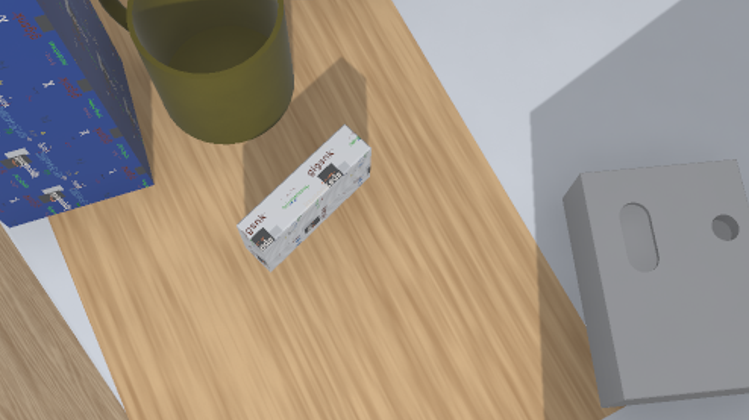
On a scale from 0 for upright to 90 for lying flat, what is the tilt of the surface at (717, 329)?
90 deg
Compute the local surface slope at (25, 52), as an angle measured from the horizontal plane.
90 deg
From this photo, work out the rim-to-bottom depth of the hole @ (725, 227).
1 centimetre
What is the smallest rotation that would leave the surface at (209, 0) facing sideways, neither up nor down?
0 deg
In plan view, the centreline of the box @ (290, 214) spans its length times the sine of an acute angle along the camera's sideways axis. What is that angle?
40 deg
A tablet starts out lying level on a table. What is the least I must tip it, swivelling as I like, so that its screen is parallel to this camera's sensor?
18 deg
